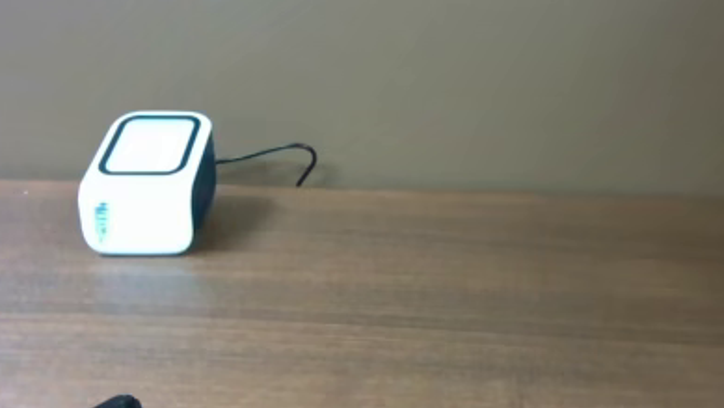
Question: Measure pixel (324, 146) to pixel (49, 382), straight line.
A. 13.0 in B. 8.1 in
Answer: A

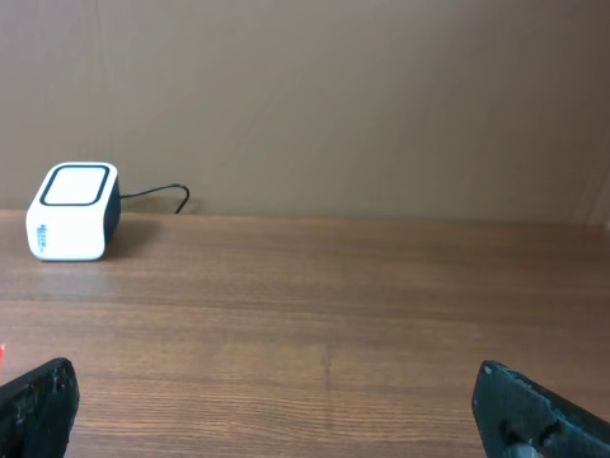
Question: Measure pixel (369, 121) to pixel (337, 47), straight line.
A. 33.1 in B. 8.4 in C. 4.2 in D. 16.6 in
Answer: C

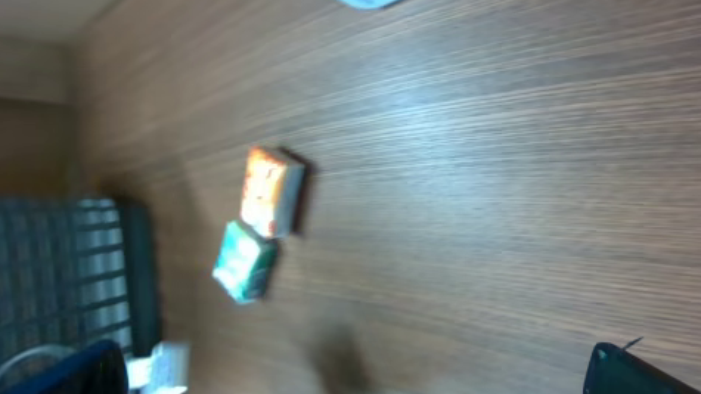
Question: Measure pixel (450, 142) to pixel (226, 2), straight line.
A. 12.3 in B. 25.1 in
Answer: A

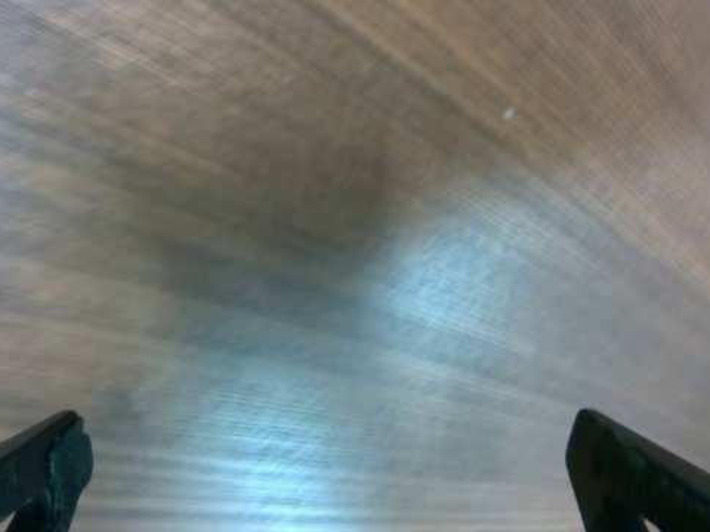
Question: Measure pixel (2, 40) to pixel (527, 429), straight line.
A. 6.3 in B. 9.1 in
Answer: B

